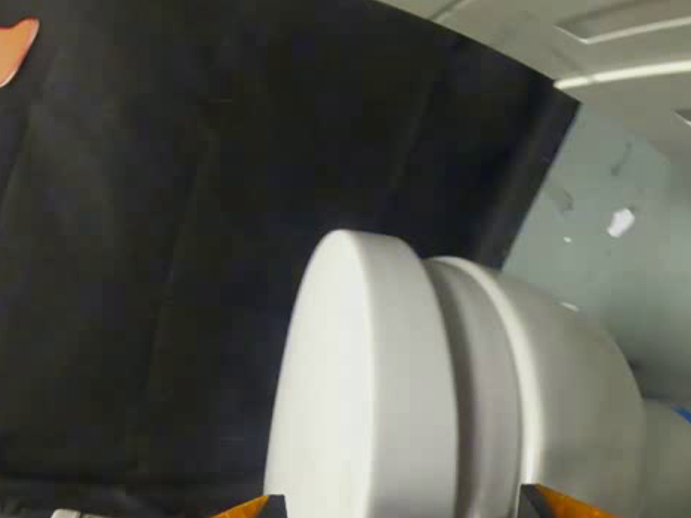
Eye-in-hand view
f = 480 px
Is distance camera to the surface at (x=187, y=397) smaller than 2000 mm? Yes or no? Yes
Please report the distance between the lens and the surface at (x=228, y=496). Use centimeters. 130.5 cm
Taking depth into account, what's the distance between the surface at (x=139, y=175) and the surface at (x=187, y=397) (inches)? 25.6 in
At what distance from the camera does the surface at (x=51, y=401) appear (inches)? 42.9 in
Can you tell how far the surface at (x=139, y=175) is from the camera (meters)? 0.958 m
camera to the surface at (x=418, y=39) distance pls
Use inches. 38.4 in
